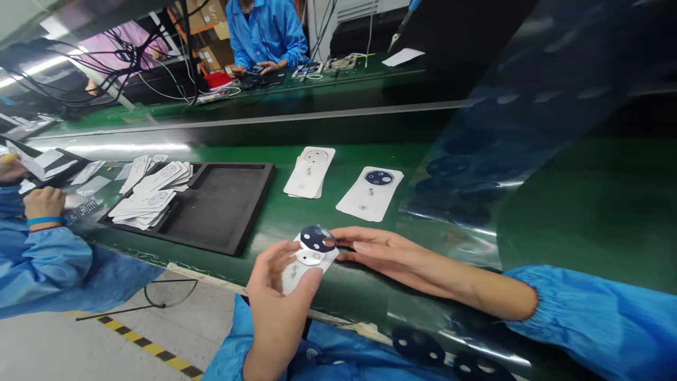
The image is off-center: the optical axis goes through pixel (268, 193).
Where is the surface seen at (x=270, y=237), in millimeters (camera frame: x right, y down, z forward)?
(5, 117, 338)

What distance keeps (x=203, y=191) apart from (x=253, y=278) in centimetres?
34.5

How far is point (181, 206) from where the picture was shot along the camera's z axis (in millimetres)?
451

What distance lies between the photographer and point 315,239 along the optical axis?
0.23m

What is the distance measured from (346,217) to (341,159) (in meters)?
0.22

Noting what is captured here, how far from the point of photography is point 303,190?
379mm

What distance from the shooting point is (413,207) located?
30.7 cm

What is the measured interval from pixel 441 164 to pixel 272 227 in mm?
315

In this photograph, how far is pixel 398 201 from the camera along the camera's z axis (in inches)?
12.76

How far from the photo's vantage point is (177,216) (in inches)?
16.80

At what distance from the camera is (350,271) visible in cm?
26.6

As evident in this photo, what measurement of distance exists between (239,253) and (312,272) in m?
0.18

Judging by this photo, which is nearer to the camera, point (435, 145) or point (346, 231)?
point (346, 231)

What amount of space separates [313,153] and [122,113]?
1.69 meters

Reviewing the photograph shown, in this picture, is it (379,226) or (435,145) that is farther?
(379,226)

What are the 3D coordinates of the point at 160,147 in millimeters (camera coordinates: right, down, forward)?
(-481, -274, 752)

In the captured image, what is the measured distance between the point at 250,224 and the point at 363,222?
0.716 feet

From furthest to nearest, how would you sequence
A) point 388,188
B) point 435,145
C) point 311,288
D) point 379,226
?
1. point 388,188
2. point 379,226
3. point 435,145
4. point 311,288

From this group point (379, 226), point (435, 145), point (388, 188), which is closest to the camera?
point (435, 145)

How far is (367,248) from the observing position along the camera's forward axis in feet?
0.60

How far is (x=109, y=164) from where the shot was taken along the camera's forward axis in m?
0.74

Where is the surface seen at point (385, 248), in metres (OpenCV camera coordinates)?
(0.131, 0.081, 0.187)
